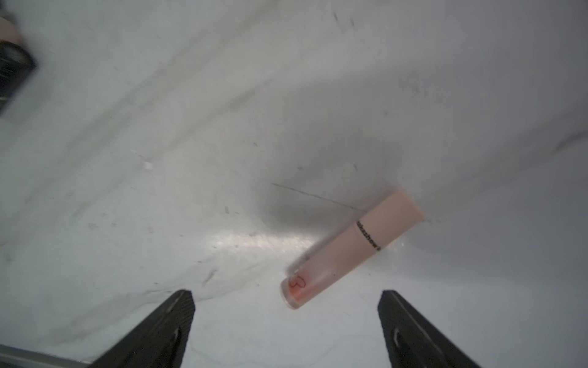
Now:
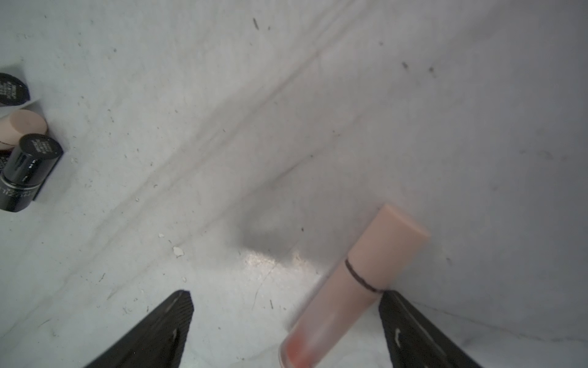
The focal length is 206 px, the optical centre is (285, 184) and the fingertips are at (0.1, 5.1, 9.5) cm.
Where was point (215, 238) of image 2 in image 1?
[184, 153]
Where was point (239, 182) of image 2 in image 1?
[208, 103]
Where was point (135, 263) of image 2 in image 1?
[105, 178]
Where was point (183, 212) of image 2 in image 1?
[156, 129]
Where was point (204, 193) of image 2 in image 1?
[176, 112]
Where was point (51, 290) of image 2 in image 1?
[11, 209]
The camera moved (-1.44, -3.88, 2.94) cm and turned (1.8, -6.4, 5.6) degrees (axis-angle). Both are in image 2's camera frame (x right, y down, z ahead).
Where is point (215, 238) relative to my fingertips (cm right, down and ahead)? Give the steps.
Match in image 1: (184, 153)
Lens distortion: small, but non-square pixels can throw off triangulation
Depth ≈ 12.1 cm
Right of the camera ≈ -4.1 cm
Down from the camera ≈ 3.0 cm
From the fingertips = (right, down, depth) − fingertips = (-4.1, 3.0, 12.1) − (0.1, 5.1, 9.5) = (-4.2, -2.1, 2.6) cm
Between the fingers? no
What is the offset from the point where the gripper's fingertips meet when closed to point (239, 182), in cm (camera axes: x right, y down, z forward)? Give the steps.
Match in image 1: (208, 103)
Lens distortion: small, but non-square pixels can throw off triangulation
Depth ≈ 10.9 cm
Right of the camera = (x − centre x) × depth ÷ focal length = (239 − 285) × 10.9 ÷ 206 = -2.4 cm
Down from the camera = (y − centre y) × depth ÷ focal length = (182 − 184) × 10.9 ÷ 206 = -0.1 cm
From the fingertips = (right, down, depth) − fingertips = (-2.4, -0.1, 10.9) − (0.1, 5.1, 9.5) = (-2.5, -5.2, 1.4) cm
Between the fingers? no
